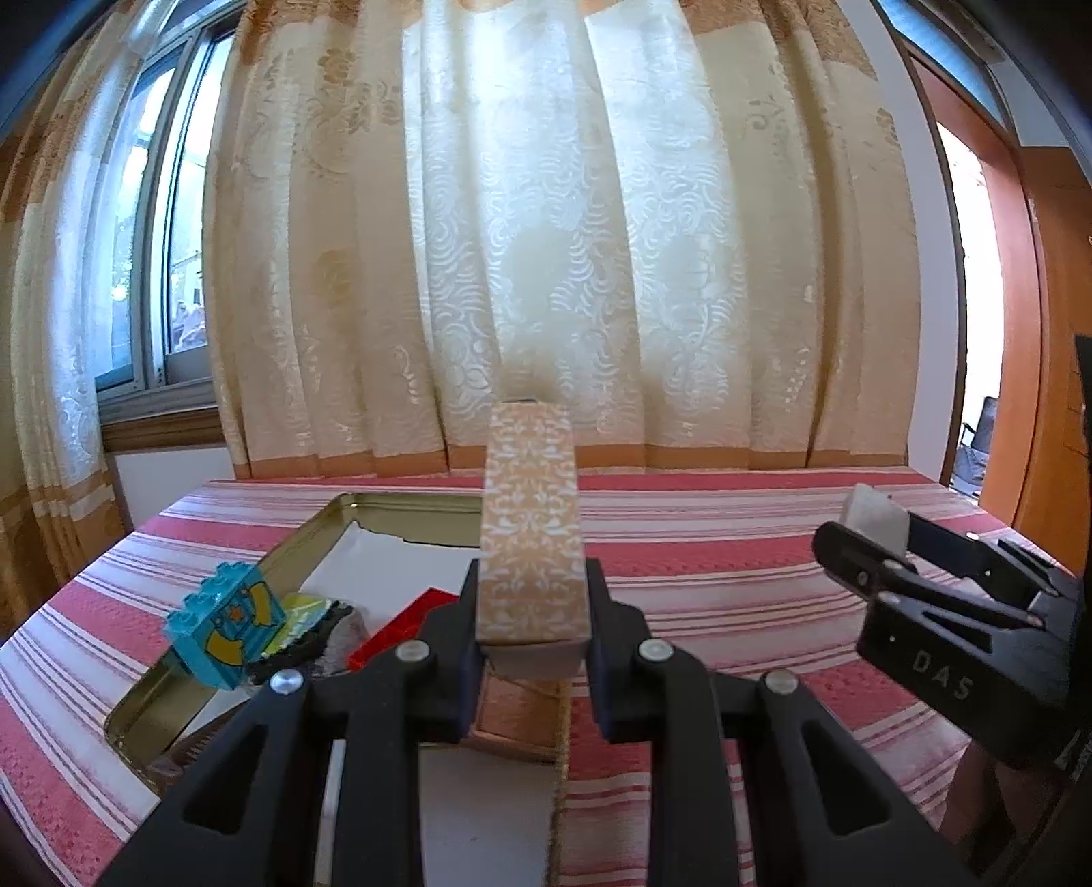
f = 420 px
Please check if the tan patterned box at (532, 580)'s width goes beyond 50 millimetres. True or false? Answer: false
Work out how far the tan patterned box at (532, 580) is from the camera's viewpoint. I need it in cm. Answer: 9.3
